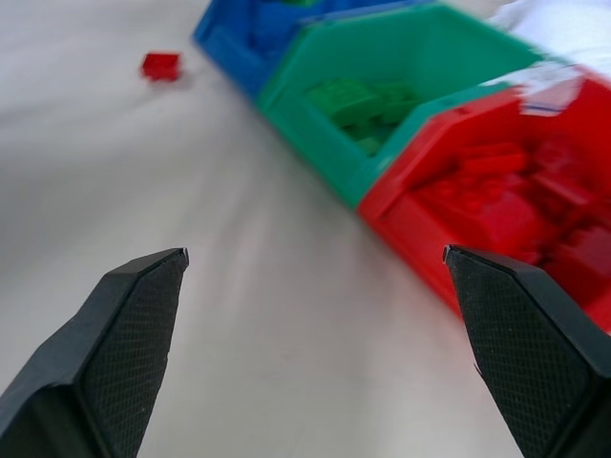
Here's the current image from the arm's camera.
Question: Let me know whether pixel column 259, row 227 is farther from the camera than 10 cm. Answer in JSON.
Answer: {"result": true}

Question: I'm wondering how far pixel column 536, row 166 is from pixel column 543, row 343. Use cm. Answer in JSON.
Answer: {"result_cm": 22}

Question: hey which is further back, pixel column 334, row 146 or pixel column 518, row 237
Answer in JSON.
Answer: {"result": "pixel column 334, row 146"}

Question: Which has the larger depth value, pixel column 343, row 72 or pixel column 485, row 147? Answer in JSON.
Answer: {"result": "pixel column 343, row 72"}

Question: Tell me how far into the scene pixel column 536, row 166 sits, measured from the camera. Use cm. Answer in JSON.
Answer: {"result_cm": 25}

